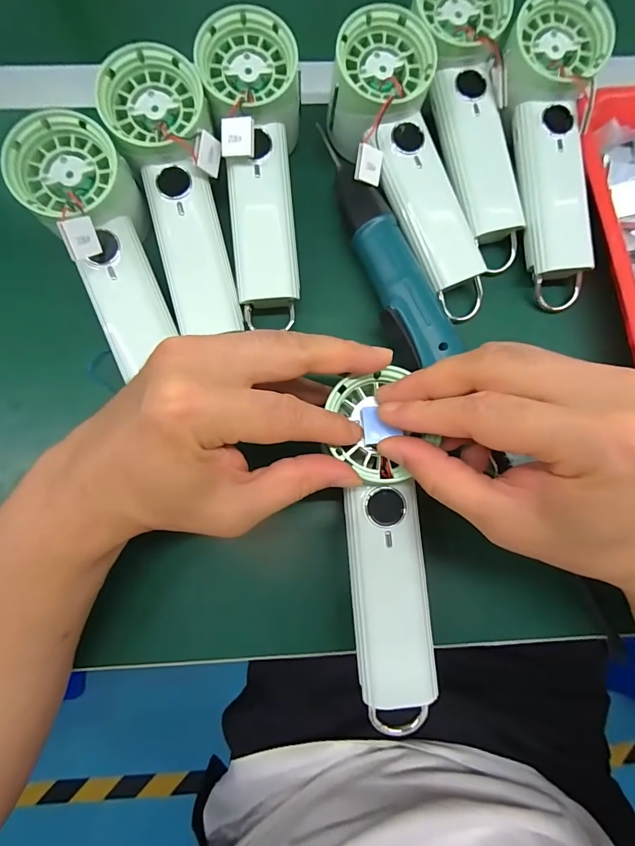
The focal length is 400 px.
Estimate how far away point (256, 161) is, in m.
0.24
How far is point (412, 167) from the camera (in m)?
0.25
